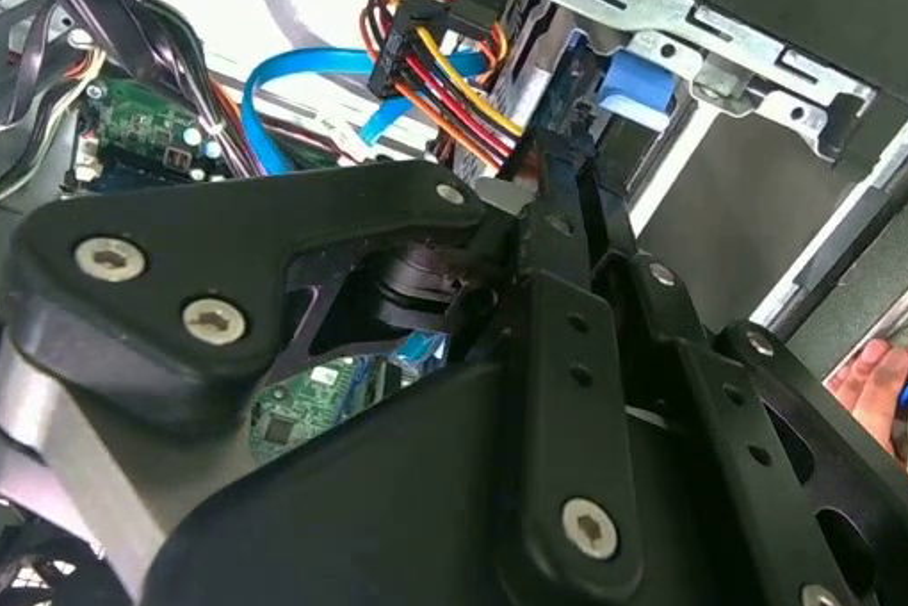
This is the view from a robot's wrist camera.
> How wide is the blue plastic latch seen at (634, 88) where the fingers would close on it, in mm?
16 mm
